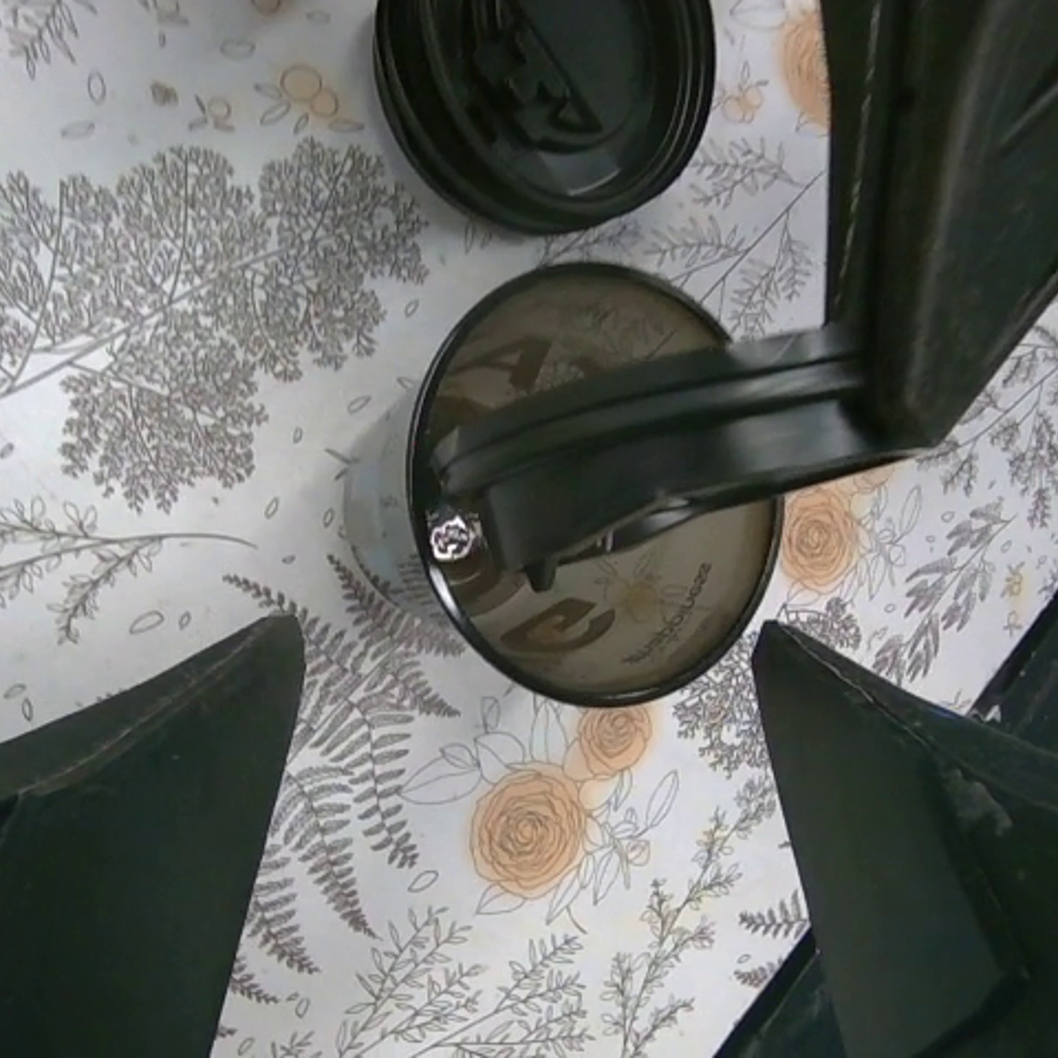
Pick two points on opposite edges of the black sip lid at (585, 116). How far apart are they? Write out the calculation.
Actual size ≈ 9.1 cm
Endpoints: (386, 116), (706, 116)
Size in pixels = 706 - 386 = 320 px
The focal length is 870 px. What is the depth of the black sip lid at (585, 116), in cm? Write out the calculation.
Depth = focal length · actual size / size in pixels = 870 · 9.1 / 320 = 24.7 cm
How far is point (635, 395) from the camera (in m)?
0.113
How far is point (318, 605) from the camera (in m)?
0.242
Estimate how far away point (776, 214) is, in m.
0.309
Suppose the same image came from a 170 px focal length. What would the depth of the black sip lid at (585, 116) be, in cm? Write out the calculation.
Depth = focal length · actual size / size in pixels = 170 · 9.1 / 320 = 4.8 cm
